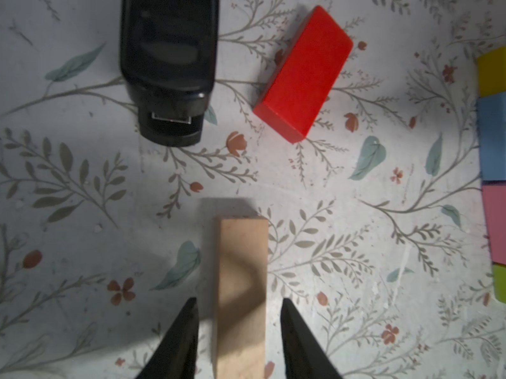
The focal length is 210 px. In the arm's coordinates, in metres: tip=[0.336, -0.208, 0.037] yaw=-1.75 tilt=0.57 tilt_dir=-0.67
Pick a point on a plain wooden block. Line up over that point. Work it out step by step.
Plain wooden block: pixel (240, 289)
Where the gripper would land: (235, 303)
Offset right in the image ≈ 0.003 m
Offset up in the image ≈ 0.006 m
Image right, in the arm's axes = (cos(yaw), sin(yaw)) = (cos(-1.75), sin(-1.75)) = (-0.178, -0.984)
Image up, in the arm's axes = (-sin(yaw), cos(yaw)) = (0.984, -0.178)
Move = offset right * image right + offset up * image up = 0.003 * (-0.178, -0.984) + 0.006 * (0.984, -0.178) = (0.005, -0.004) m
New position = tip + move = (0.336, -0.208) + (0.005, -0.004) = (0.341, -0.212) m
Length of the move = sqrt(0.005^2 + (-0.004)^2) = 0.006 m
Lined up before moving (within 0.02 m)? 0.006 < 0.02, so yes
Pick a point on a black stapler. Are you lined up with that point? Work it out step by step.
Black stapler: pixel (169, 66)
Where the gripper would land: (235, 303)
Offset right in the image ≈ -0.029 m
Offset up in the image ≈ 0.082 m
Image right, in the arm's axes = (cos(yaw), sin(yaw)) = (cos(-1.75), sin(-1.75)) = (-0.178, -0.984)
Image up, in the arm's axes = (-sin(yaw), cos(yaw)) = (0.984, -0.178)
Move = offset right * image right + offset up * image up = -0.029 * (-0.178, -0.984) + 0.082 * (0.984, -0.178) = (0.086, 0.014) m
New position = tip + move = (0.336, -0.208) + (0.086, 0.014) = (0.422, -0.194) m
Length of the move = sqrt(0.086^2 + 0.014^2) = 0.087 m
Lined up (within 0.02 m)? 0.087 >= 0.02, so no
